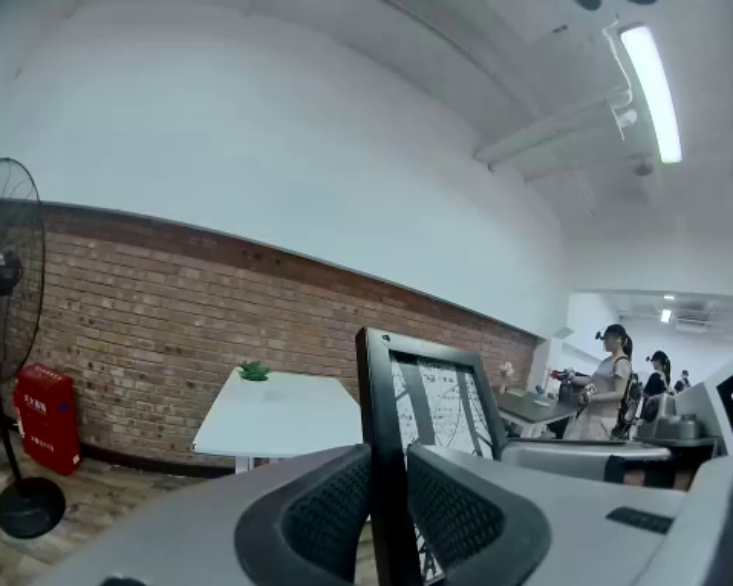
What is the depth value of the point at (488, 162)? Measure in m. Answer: Depth: 1.887m.
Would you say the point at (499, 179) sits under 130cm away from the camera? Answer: no
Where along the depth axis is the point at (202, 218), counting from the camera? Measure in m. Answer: Maybe 1.047m.
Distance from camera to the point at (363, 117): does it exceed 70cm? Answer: yes
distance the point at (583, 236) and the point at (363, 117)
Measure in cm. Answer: Estimated: 299.0cm.
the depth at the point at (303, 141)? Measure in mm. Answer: Looks like 1258mm.
